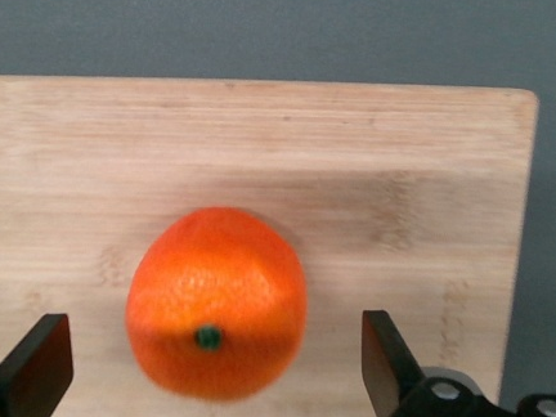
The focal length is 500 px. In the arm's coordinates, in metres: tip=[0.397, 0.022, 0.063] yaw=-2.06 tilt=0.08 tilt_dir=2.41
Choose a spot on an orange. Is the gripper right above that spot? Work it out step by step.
Orange: at (216, 292)
Where the gripper would land: (220, 331)
Error right in the picture ≈ -0.001 m
Error up in the picture ≈ 0.014 m
Picture right, in the arm's axes = (cos(yaw), sin(yaw)) = (cos(-2.06), sin(-2.06)) = (-0.470, -0.883)
Picture up, in the arm's axes = (-sin(yaw), cos(yaw)) = (0.883, -0.470)
Move = error right * picture right + error up * picture up = -0.001 * (-0.470, -0.883) + 0.014 * (0.883, -0.470) = (0.013, -0.006) m
New position = tip + move = (0.397, 0.022) + (0.013, -0.006) = (0.410, 0.016) m
Length of the move = sqrt(0.013^2 + (-0.006)^2) = 0.014 m
Lined up (within 0.02 m)? 0.014 < 0.02, so yes
